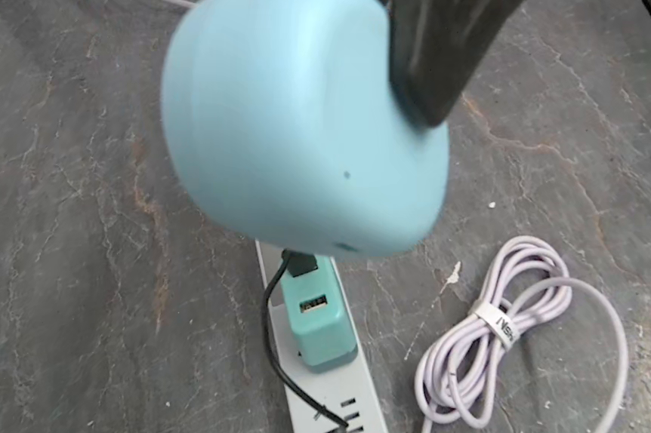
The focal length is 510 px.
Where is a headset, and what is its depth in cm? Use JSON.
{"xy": [301, 120], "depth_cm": 6.4}
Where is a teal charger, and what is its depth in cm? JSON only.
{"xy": [319, 323], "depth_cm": 22.5}
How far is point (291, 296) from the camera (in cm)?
23.4
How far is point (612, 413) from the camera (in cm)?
21.2
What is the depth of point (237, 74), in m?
0.065
